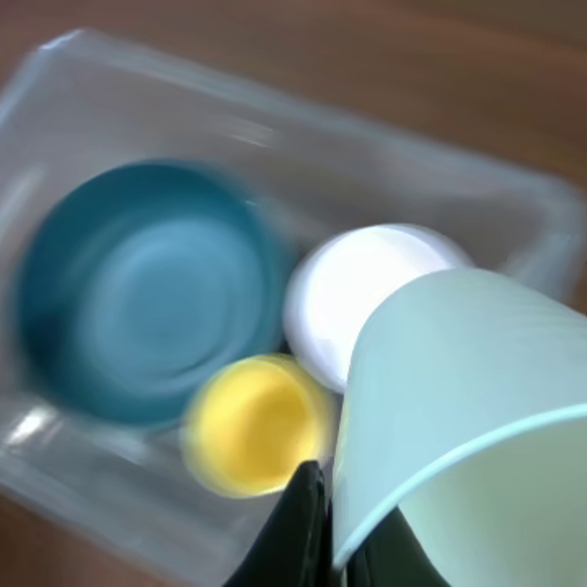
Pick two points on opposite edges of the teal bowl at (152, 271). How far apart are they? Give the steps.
Actual span ≈ 19.1 cm
Edges: (29, 371), (256, 212)
Apparent span = √((256 − 29)² + (371 − 212)²) = 277 px
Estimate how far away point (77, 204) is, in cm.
40.7
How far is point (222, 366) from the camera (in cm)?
39.1
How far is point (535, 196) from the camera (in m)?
0.309
